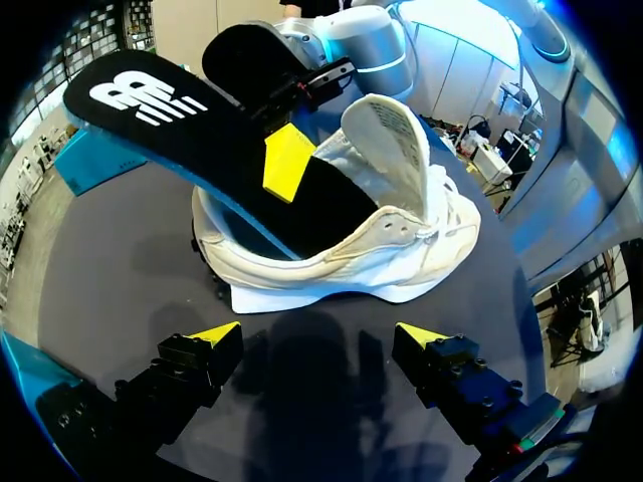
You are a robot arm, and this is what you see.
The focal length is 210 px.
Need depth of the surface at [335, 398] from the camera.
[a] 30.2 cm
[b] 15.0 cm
[b] 15.0 cm

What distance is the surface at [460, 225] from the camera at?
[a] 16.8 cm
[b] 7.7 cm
[a] 16.8 cm

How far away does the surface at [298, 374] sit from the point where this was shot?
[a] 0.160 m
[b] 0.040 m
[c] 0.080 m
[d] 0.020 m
[a] 0.160 m

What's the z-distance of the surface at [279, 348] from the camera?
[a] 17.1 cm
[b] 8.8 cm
[a] 17.1 cm

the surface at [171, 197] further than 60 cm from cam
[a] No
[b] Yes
[a] No

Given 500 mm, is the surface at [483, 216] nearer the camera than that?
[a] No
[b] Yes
[b] Yes

